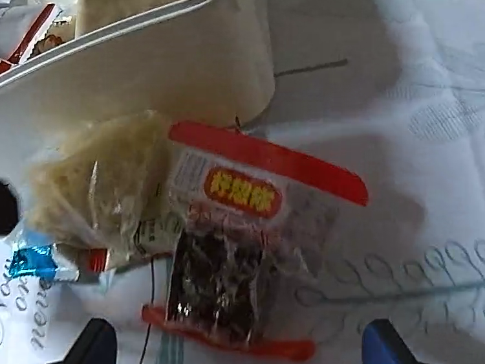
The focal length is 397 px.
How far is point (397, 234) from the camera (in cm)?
16.6
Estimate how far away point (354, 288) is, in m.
0.16
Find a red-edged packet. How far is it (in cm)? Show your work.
Pixel: (257, 180)
Endpoints: (210, 343), (275, 144)
Apparent size = √((275 - 210)² + (343 - 144)²) = 209 px
Actual size ≈ 7.9 cm
Depth = focal length × actual size / apparent size = 397 × 7.9 / 209 = 15.0 cm
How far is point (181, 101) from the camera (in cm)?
18.4
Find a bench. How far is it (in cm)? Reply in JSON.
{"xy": [464, 174], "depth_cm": 16.6}
